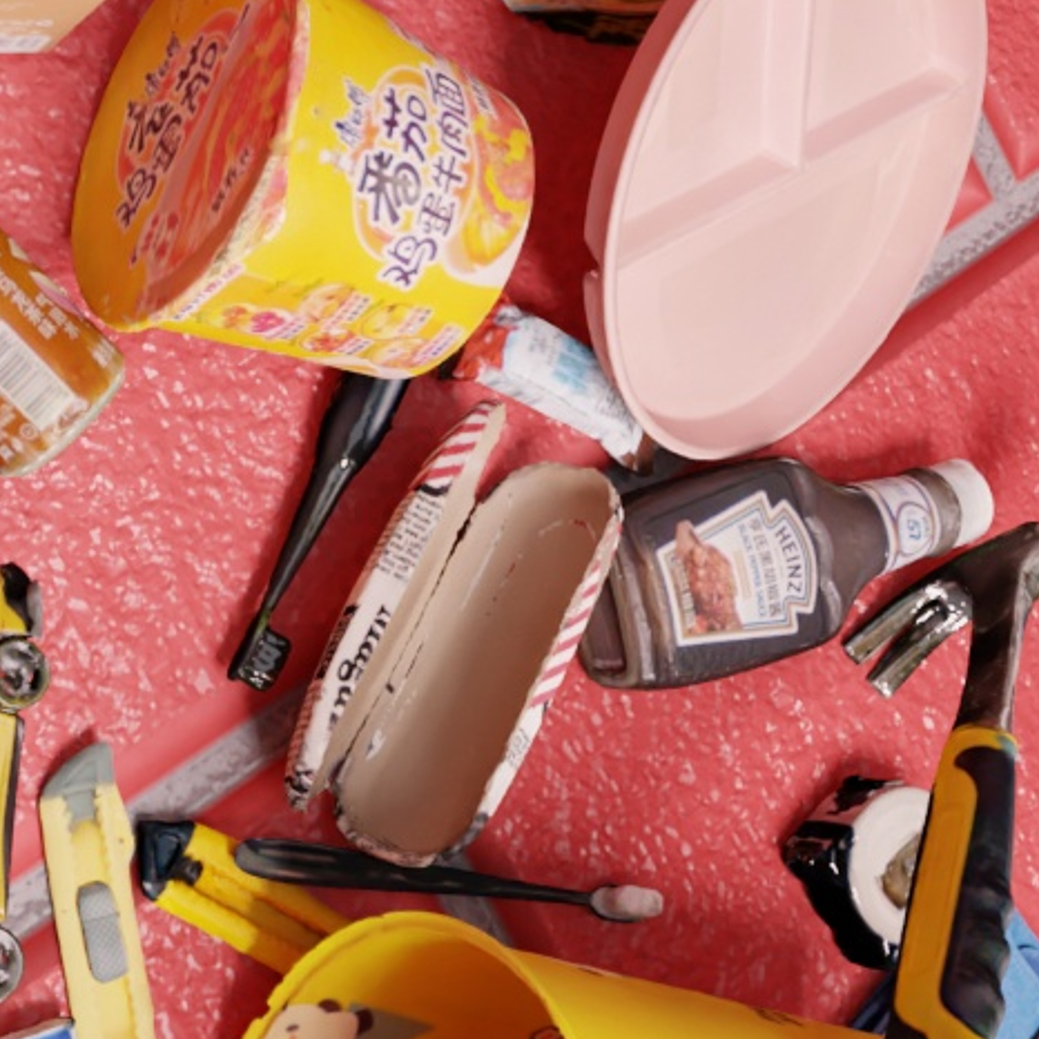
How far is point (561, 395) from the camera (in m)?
0.769
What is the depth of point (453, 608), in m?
0.678
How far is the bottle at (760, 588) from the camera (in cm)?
81.2
